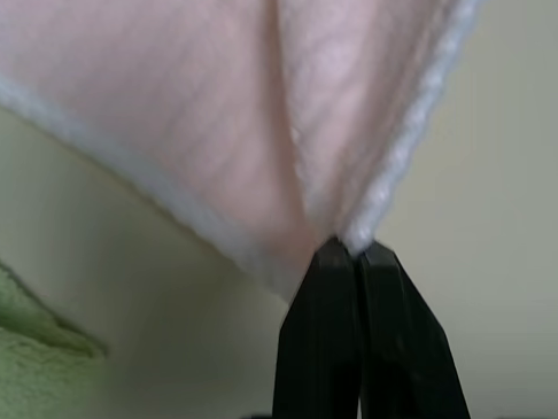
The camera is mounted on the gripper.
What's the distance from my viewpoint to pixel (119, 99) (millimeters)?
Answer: 173 millimetres.
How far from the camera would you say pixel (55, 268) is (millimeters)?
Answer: 180 millimetres.
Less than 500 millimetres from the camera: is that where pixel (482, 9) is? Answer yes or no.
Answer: Yes.
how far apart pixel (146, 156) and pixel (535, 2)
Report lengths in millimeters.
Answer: 184 millimetres.
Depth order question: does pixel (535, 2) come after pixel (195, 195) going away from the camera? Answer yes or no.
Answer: Yes.
